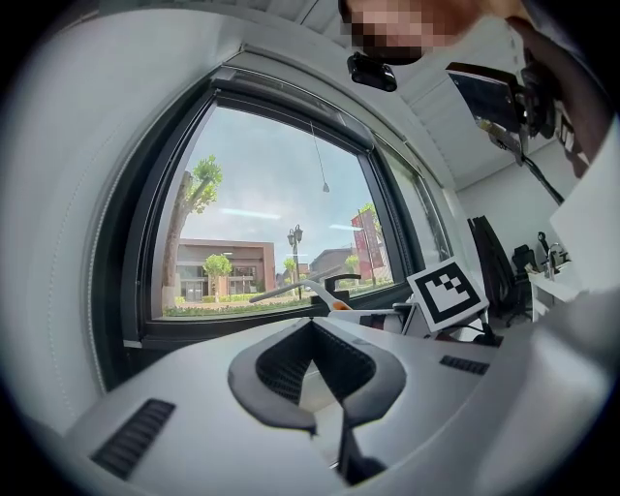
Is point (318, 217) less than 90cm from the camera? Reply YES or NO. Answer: YES.
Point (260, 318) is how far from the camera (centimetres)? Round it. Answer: 25cm.
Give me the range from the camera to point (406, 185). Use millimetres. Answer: 1615mm.
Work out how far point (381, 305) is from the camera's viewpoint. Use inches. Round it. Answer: 16in.
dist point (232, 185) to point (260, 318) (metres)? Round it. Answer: 0.36m.
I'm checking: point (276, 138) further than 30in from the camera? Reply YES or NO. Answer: NO.
